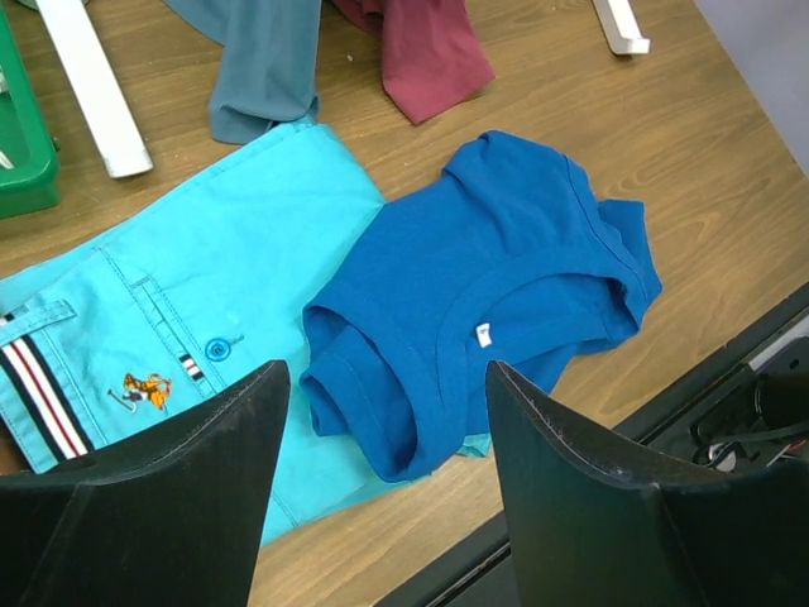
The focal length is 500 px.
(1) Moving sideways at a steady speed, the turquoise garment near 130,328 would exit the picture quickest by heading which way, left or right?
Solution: Left.
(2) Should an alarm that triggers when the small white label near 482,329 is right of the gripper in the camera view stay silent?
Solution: No.
